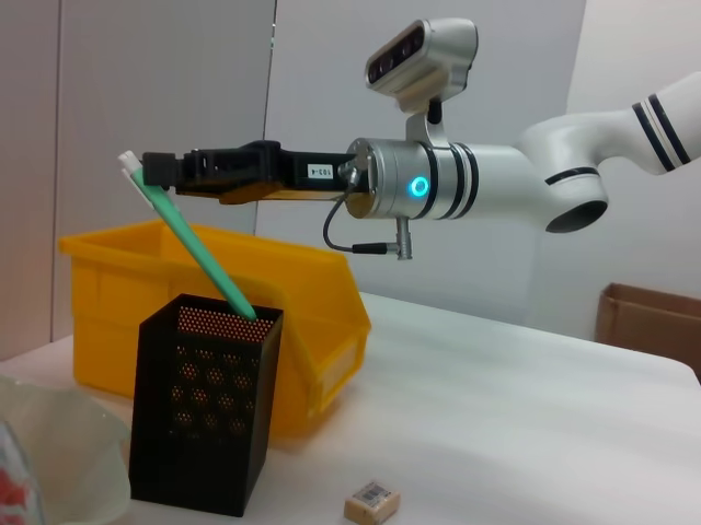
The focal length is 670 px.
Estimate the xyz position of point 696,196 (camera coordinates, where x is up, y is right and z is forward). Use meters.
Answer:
(0.274, 1.393, 2.661)

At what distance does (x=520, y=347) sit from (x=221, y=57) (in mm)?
497

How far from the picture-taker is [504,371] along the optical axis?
0.700 metres

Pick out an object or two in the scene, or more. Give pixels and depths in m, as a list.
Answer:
- cardboard box (652, 322): 2.641 m

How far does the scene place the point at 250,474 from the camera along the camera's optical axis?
401 millimetres

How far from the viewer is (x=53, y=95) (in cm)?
56.6

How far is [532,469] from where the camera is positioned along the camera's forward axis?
502 mm

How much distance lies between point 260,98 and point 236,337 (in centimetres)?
55.9

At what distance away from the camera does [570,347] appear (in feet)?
2.642

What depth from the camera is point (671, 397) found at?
0.688 meters

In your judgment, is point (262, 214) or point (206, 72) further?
point (262, 214)

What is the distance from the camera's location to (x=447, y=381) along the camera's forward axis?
65.3 cm

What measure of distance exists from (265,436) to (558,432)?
271mm

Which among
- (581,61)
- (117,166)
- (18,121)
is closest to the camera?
(18,121)

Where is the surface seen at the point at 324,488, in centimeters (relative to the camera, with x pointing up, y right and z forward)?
(-14.7, -1.2, 44.1)

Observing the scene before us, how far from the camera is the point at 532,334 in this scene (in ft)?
2.740

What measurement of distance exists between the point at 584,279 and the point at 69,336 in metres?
2.530

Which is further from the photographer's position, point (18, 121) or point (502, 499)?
point (18, 121)
